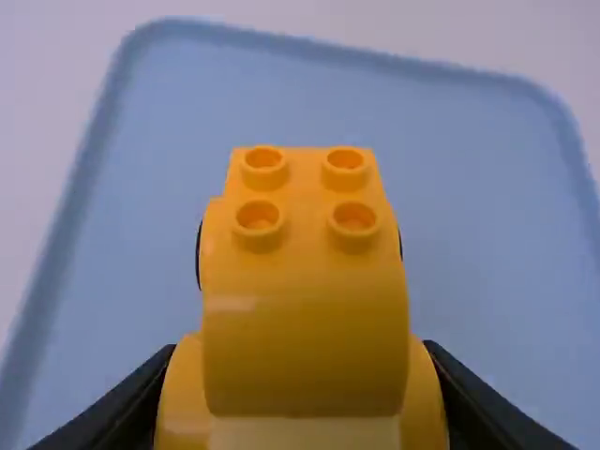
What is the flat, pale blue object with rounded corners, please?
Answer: It looks like a tray.
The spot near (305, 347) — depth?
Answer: Around 6.2 centimetres.
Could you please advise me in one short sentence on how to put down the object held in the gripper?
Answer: Please lower it gently onto the flat surface below before opening the gripper.
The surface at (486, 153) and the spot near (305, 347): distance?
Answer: Around 19.7 centimetres.
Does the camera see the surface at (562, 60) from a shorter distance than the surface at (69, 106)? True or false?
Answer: False.
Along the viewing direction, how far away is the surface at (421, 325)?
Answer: Around 16.6 centimetres.
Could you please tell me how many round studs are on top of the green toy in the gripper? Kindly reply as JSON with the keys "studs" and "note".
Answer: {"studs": 4, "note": "The toy in the gripper is yellow-orange, not green."}
